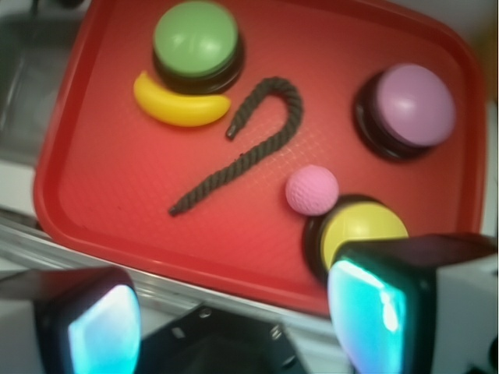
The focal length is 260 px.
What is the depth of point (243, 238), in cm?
22.8
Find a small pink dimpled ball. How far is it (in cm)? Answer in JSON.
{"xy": [312, 189], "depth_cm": 19.9}
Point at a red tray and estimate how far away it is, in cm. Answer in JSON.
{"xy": [101, 194], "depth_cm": 23.1}
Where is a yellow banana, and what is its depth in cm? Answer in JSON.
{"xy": [178, 106], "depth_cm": 21.3}
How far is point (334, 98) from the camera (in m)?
0.24
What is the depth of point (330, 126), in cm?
23.5
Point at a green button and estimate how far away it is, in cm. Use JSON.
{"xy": [195, 43], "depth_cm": 20.4}
